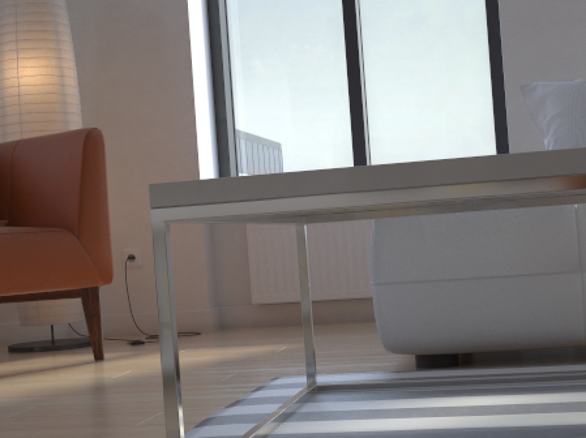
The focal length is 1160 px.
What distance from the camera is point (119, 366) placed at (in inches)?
143

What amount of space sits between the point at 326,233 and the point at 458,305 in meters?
2.00

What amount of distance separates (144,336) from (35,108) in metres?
1.08

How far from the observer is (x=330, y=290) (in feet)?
16.0

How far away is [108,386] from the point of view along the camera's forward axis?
3.11m

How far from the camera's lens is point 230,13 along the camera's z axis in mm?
5415

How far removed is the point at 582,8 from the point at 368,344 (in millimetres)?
1761

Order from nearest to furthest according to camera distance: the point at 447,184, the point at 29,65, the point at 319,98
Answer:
the point at 447,184, the point at 29,65, the point at 319,98

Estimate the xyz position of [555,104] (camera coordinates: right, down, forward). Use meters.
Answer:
(0.82, -0.36, 3.66)

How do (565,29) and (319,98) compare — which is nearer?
(565,29)

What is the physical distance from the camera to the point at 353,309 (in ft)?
16.3

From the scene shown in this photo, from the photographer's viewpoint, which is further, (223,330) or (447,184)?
(223,330)

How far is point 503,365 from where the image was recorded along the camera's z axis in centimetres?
299

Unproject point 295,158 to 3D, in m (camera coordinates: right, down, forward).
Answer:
(0.01, -0.28, 5.35)

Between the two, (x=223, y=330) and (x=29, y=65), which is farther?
(x=223, y=330)

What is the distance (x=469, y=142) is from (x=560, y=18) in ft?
2.47

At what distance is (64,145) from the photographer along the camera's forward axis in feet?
12.8

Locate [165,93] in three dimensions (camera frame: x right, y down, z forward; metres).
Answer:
(-0.55, -0.54, 4.99)

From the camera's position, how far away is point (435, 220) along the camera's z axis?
2.95 m

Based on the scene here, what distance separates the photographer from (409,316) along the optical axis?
9.67ft

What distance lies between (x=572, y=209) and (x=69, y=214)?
5.63 feet

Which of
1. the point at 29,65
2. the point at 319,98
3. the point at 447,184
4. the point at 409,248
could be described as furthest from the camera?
the point at 319,98

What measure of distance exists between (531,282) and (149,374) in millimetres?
1146
